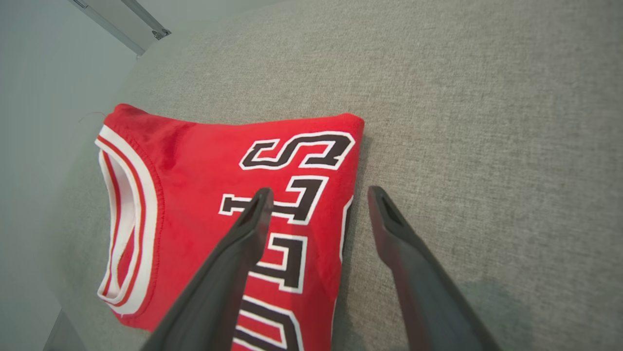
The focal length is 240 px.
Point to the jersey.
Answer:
(204, 195)

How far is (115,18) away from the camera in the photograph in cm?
63.3

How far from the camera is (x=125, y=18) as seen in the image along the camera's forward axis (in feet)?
2.133

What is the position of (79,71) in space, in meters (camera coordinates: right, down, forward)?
(-0.605, -0.263, 0.593)

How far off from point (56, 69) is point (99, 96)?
10.5 cm

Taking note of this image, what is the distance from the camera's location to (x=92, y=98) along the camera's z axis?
2.051 ft

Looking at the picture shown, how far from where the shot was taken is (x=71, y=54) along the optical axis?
0.575 metres

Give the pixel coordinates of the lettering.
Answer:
(287, 204)

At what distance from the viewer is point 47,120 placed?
21.95 inches

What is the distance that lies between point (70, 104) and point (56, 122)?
5.7 cm

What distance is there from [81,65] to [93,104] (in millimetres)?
100

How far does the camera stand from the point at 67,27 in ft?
1.835

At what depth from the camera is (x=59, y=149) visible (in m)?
0.585

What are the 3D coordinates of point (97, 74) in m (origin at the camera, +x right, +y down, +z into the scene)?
(-0.582, -0.267, 0.627)

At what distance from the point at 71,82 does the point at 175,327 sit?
830 mm

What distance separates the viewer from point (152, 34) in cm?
71.0
